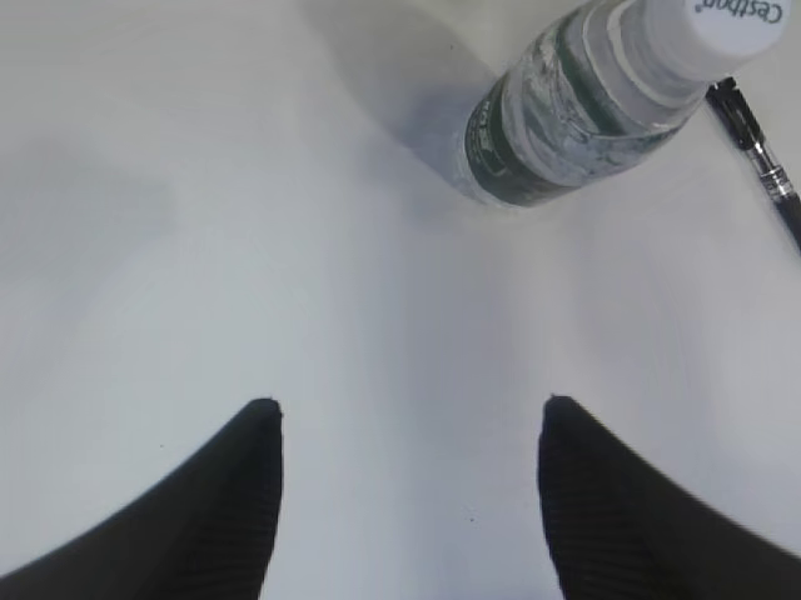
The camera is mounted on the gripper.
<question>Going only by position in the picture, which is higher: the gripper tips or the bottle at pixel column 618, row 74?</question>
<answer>The bottle at pixel column 618, row 74 is higher in the picture.</answer>
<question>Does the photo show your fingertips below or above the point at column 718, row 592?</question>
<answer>The fingertips appear above the point at column 718, row 592 in the photo.</answer>
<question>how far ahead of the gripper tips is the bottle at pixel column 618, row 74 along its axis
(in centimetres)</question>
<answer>About 8.7 cm, forward only.</answer>
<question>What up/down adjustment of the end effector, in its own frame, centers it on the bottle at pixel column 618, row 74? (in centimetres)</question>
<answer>The up/down move of the end effector in its own frame that lines it up with the bottle at pixel column 618, row 74 is 6.4 cm up.</answer>
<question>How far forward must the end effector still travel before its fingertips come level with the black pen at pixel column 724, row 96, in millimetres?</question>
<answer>It's 251 mm.</answer>
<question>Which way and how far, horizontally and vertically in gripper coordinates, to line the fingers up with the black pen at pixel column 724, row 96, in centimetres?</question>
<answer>Move the gripper 17.1 cm to the right and 4.5 cm up.</answer>
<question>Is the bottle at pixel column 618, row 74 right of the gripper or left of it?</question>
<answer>Going by the photo, right.</answer>
